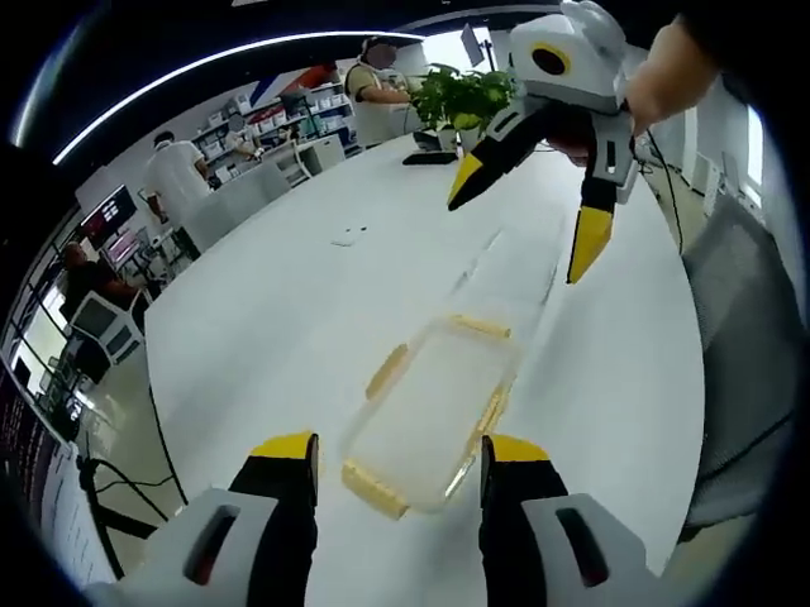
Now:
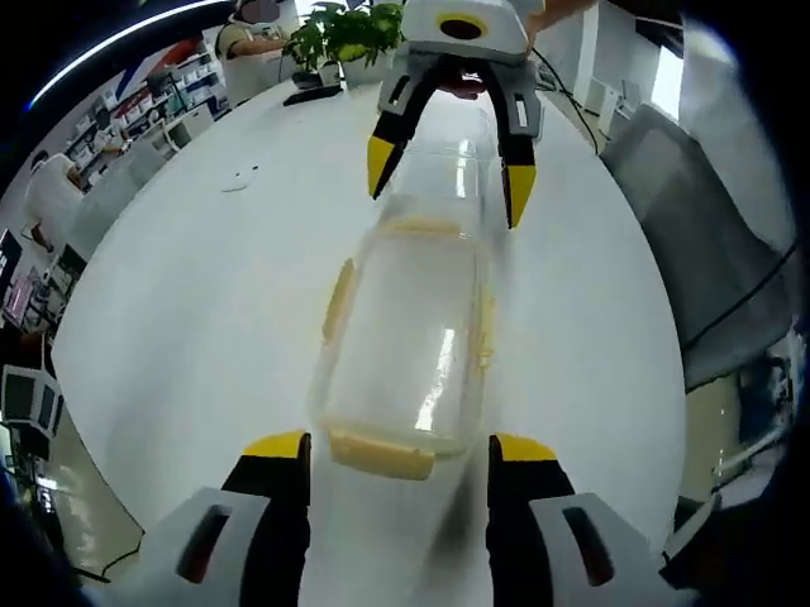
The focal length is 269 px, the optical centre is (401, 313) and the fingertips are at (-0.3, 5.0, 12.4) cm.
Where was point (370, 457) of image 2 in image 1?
[365, 488]
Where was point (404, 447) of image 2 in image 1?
[387, 490]
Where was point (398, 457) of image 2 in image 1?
[382, 496]
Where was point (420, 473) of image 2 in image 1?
[395, 515]
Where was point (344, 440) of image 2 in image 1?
[352, 470]
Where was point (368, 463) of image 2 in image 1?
[364, 493]
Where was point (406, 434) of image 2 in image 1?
[394, 482]
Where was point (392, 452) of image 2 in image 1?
[379, 491]
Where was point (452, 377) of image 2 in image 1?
[451, 455]
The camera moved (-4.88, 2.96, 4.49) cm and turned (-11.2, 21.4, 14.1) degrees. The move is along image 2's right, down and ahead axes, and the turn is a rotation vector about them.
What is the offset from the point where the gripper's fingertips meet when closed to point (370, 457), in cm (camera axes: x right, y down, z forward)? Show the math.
In image 1: (365, 488)
Lens distortion: too large to triangulate
Estimated depth ≈ 14.2 cm
Right of the camera ≈ -1.9 cm
Down from the camera ≈ 8.5 cm
Offset = (right, down, depth) - fingertips = (-1.9, 8.5, 14.2) - (-0.3, 5.0, 12.4) = (-1.6, 3.5, 1.8) cm
Would closing now pinch that exact spot? no
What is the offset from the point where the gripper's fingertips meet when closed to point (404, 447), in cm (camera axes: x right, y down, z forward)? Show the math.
In image 1: (387, 490)
Lens distortion: too large to triangulate
Estimated depth ≈ 14.5 cm
Right of the camera ≈ 0.1 cm
Down from the camera ≈ 7.9 cm
Offset = (right, down, depth) - fingertips = (0.1, 7.9, 14.5) - (-0.3, 5.0, 12.4) = (0.4, 2.9, 2.1) cm
Would closing now pinch that exact spot? no
